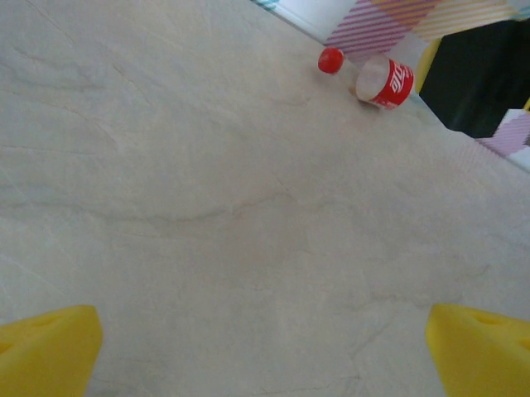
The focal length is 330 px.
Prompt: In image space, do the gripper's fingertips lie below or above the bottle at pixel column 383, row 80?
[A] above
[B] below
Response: B

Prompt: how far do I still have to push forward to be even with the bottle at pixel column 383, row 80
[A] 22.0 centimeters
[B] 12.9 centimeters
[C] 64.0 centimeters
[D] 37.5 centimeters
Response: D

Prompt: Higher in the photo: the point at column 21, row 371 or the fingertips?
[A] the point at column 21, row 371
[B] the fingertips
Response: B

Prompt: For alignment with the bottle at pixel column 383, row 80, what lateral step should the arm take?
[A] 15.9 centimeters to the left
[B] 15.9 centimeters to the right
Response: B

